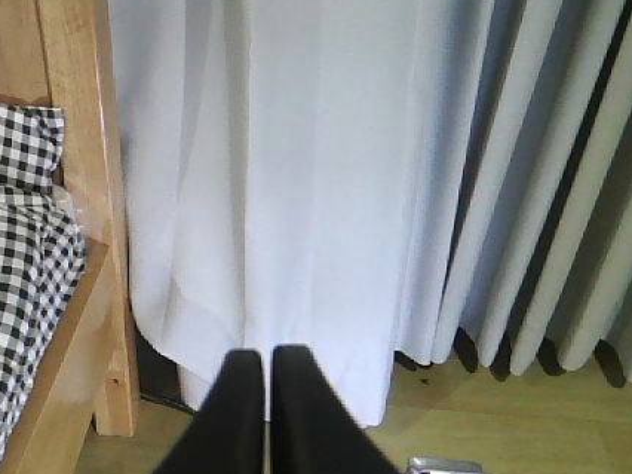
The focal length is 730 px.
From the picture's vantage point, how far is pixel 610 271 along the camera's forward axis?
4.138ft

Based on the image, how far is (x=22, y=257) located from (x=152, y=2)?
38.0 cm

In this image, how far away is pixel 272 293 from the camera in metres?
1.058

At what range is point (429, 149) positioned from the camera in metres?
1.085

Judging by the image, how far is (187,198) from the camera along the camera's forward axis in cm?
102.8

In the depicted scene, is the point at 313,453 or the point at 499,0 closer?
the point at 313,453

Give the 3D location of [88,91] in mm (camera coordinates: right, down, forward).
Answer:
(-270, -173, 852)

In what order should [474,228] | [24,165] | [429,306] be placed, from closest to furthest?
[24,165], [474,228], [429,306]

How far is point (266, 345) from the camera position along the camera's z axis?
1094mm

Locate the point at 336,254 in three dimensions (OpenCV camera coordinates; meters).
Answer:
(0.029, 0.026, 1.066)

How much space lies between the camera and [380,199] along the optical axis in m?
1.024

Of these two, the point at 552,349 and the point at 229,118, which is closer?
the point at 229,118

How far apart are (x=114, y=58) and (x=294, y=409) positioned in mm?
916

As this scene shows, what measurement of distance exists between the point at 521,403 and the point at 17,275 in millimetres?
975

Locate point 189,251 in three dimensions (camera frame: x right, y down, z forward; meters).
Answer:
(-0.182, 0.022, 1.047)

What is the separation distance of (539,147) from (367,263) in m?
0.327

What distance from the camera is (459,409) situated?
4.435 feet

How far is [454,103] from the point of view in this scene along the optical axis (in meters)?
1.070

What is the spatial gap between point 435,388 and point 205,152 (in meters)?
0.668

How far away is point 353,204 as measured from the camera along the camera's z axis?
102.8 centimetres

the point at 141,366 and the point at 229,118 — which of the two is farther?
the point at 141,366

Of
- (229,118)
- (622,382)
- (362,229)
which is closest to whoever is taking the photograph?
(229,118)

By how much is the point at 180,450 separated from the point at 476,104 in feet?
3.498
